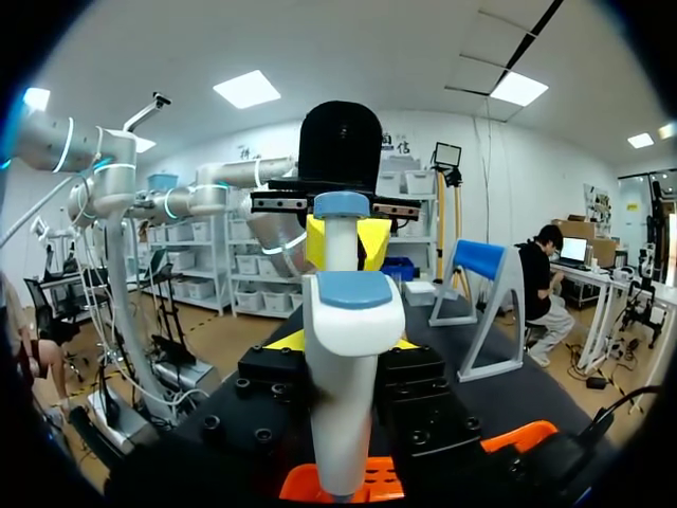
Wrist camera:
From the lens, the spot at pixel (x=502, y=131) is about 7.4 ft away.
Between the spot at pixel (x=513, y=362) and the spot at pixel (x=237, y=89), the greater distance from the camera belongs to the spot at pixel (x=237, y=89).
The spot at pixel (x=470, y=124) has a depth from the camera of 7.7 ft.
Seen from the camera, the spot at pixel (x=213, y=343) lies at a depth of 5.8 ft.
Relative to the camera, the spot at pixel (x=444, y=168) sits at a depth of 6.1 ft.
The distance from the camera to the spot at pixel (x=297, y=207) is 0.5 ft.
